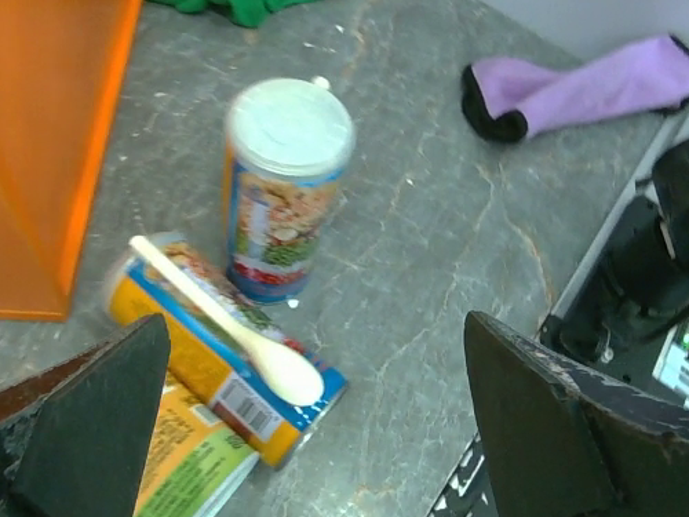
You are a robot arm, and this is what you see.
### Distance, the upright can at column 283, row 195 to point column 247, row 343 (centimeters)? Digits only.
7.9

### Distance, point column 250, row 161 to point column 434, row 418 (centimeters)? Digits only.
20.8

### Distance, point column 443, row 462 to the white spoon at column 234, row 326 (centimeters)? Digits only.
16.3

